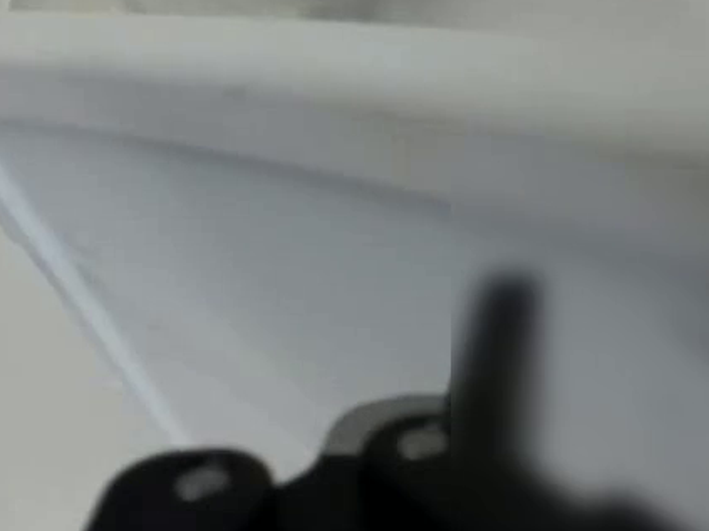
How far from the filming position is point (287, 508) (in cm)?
11.8

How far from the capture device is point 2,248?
1.722 ft

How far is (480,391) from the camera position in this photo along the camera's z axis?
0.421 feet

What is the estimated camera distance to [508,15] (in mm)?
351

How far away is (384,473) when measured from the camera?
0.11m
